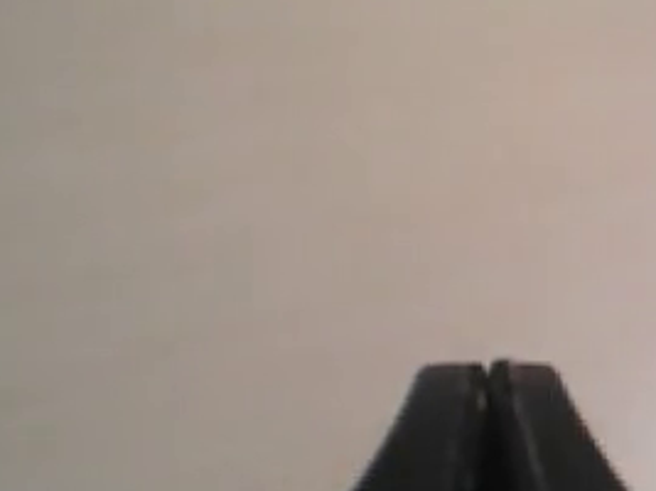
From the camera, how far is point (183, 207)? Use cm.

I'd say 58 centimeters.

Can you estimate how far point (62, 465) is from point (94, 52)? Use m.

roughly 0.25 meters

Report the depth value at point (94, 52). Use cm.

The camera is 64 centimeters from point (94, 52).

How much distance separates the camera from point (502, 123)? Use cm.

73 centimeters or so.

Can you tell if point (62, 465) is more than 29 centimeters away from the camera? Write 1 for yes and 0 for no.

1

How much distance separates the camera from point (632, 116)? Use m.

I'd say 0.79 meters.

